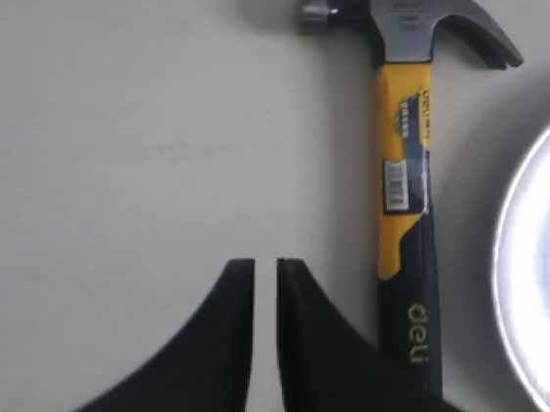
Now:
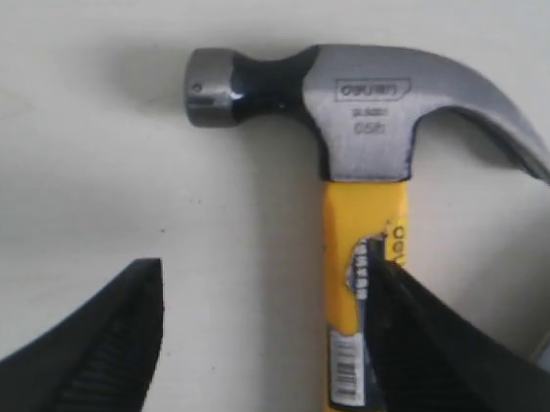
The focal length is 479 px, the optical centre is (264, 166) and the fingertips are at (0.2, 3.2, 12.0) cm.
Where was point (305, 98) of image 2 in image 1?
[371, 10]
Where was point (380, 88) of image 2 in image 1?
[414, 4]
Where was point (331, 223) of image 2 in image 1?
[386, 89]
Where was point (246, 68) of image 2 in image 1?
out of view
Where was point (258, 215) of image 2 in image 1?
[330, 101]
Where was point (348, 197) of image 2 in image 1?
[396, 71]
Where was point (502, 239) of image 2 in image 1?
[484, 112]
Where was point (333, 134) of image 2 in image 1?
[388, 32]
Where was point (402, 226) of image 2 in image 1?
[427, 90]
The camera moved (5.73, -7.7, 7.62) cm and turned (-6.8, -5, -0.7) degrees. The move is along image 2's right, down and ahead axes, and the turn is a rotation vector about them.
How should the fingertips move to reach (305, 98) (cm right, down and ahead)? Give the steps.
Same point in image 1: (371, 10)
Lens distortion: small
Without the rotation = (371, 10) rotated by (6.8, 5, 0.7) degrees = (425, -59)
Shift in y = -59 - 98 = -157 px
Pixels from centre = -59 - 166 = -225 px
Depth = (focal length × move down - pixels from centre × move ahead) / shift = (479 × (-7.7) - (-225) × 7.62) / (-157) = (-3688.3 - (-1714.5)) / (-157) = -1973.8 / (-157) = 12.6 cm
Right of the camera = (x - centre x) × depth / focal length = (305 - 264) × 12.6 / 479 = 1.1 cm
Down from the camera = (y - centre y) × depth / focal length = (98 - 166) × 12.6 / 479 = -1.8 cm
From the fingertips = (right, down, depth) - fingertips = (1.1, -1.8, 12.6) - (0.2, 3.2, 12.0) = (0.9, -5.0, 0.6) cm
If I closed now, would that point be between the fingertips? no
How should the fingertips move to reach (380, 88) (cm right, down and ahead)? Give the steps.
Same point in image 1: (414, 4)
Lens distortion: small
Without the rotation = (414, 4) rotated by (6.8, 5, 0.7) degrees = (473, -67)
Shift in y = -67 - 88 = -155 px
Pixels from centre = -67 - 166 = -233 px
Depth = (focal length × move down - pixels from centre × move ahead) / shift = (479 × (-7.7) - (-233) × 7.62) / (-155) = (-3688.3 - (-1775.46)) / (-155) = -1912.84 / (-155) = 12.3 cm
Right of the camera = (x - centre x) × depth / focal length = (380 - 264) × 12.3 / 479 = 3.0 cm
Down from the camera = (y - centre y) × depth / focal length = (88 - 166) × 12.3 / 479 = -2.0 cm
From the fingertips = (right, down, depth) - fingertips = (3.0, -2.0, 12.3) - (0.2, 3.2, 12.0) = (2.8, -5.2, 0.3) cm
If I closed now, would that point be between the fingertips? no
